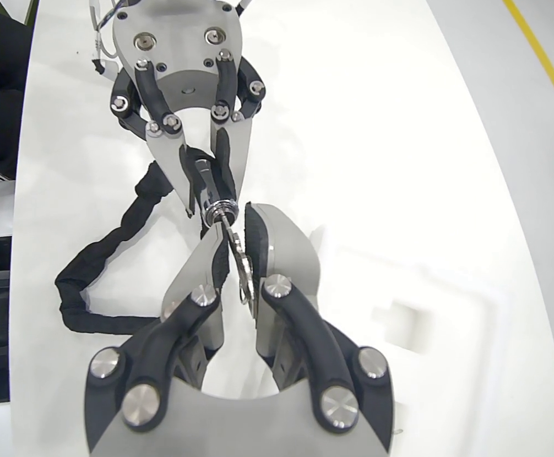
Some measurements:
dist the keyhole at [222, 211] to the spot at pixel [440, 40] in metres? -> approximately 0.468 m
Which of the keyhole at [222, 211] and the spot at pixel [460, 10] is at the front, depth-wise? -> the keyhole at [222, 211]
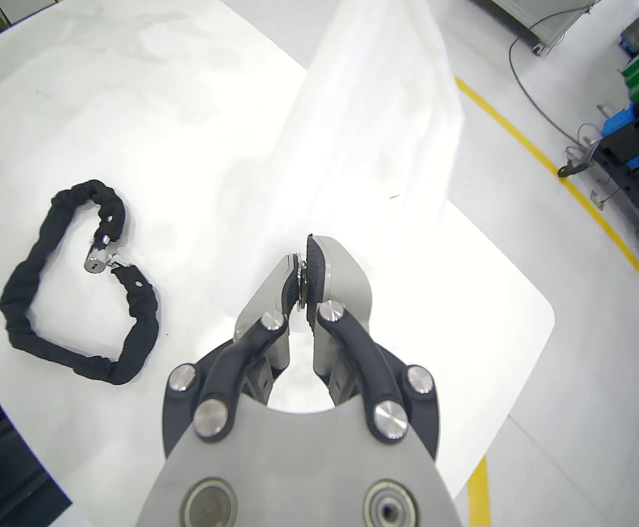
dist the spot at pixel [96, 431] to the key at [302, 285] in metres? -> approximately 0.300 m
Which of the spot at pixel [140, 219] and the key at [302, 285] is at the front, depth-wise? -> the key at [302, 285]
